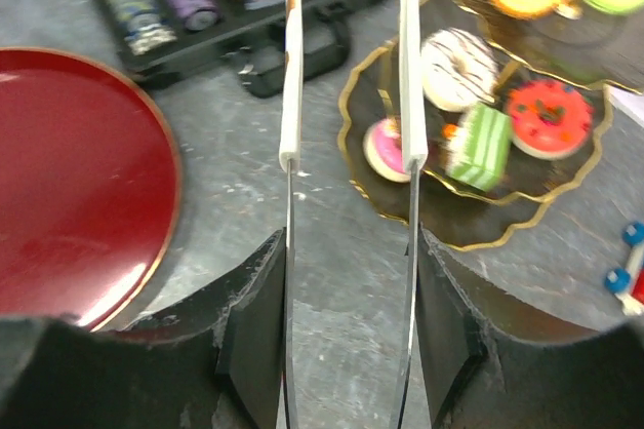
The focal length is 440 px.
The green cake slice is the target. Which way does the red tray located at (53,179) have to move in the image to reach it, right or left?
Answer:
right
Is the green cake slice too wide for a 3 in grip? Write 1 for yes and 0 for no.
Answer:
0
